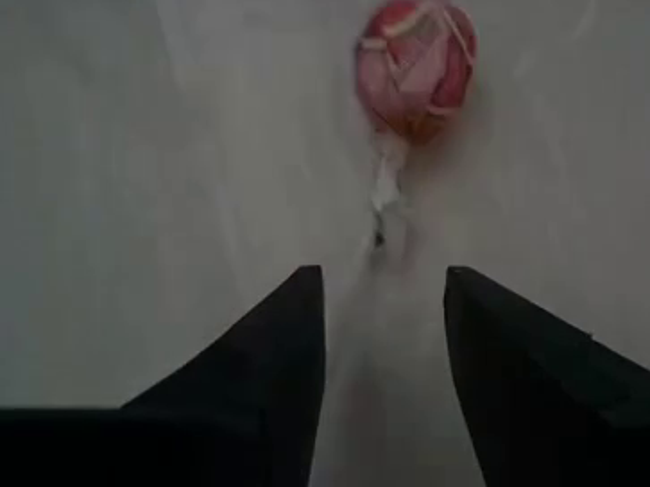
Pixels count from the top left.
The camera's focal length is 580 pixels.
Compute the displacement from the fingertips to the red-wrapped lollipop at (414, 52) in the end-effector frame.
0.6 cm right, then 4.0 cm up, then 2.8 cm forward

